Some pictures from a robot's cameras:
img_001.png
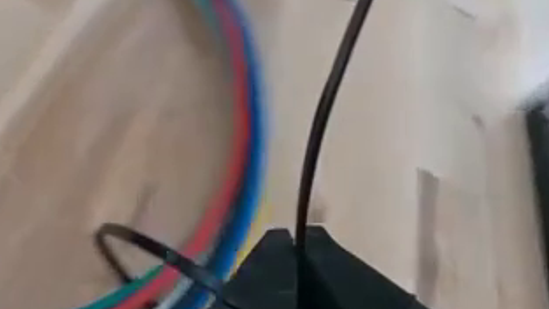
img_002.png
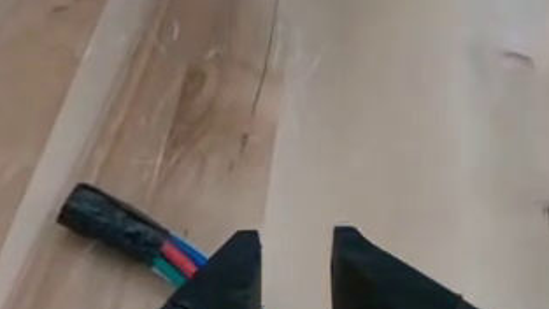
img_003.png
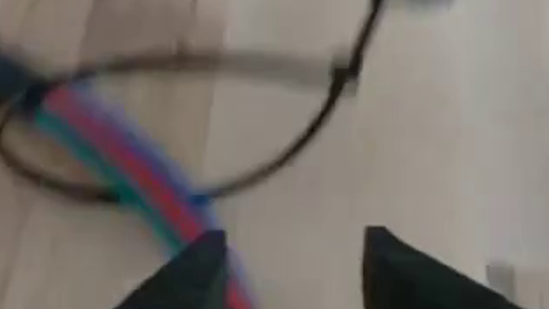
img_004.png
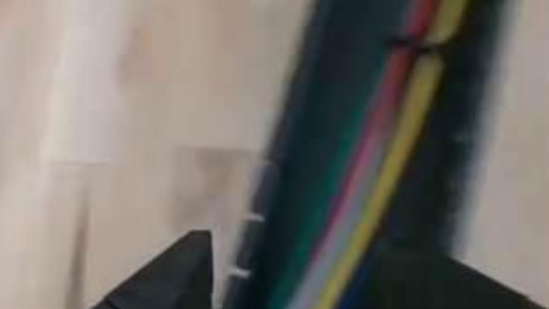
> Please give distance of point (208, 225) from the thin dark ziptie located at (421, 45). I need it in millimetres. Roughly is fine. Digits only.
92
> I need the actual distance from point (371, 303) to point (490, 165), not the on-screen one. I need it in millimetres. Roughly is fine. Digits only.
58
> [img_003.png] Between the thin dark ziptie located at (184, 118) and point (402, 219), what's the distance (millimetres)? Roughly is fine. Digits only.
73
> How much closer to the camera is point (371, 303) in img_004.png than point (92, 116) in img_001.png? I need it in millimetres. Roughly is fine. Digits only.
38
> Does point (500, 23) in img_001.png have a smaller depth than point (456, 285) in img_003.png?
No.
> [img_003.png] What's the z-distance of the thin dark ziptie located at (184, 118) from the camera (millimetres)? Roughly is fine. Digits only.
172
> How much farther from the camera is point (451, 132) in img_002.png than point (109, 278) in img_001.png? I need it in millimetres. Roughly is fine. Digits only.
89
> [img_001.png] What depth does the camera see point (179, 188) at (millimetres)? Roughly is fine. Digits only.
211
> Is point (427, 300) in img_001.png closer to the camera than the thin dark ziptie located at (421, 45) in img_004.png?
No.
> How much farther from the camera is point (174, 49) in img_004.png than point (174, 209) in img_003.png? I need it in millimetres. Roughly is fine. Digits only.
50
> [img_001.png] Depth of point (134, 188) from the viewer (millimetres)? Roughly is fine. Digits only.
202
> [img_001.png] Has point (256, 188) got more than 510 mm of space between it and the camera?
No.
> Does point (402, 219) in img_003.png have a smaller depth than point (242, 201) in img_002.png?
Yes.
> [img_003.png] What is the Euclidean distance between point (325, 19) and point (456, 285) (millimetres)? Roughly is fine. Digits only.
138
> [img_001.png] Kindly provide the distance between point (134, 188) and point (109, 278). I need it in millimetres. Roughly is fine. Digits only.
35
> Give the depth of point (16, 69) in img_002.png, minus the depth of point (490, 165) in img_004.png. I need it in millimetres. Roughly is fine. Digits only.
41
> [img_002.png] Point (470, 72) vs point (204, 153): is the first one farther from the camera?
Yes.
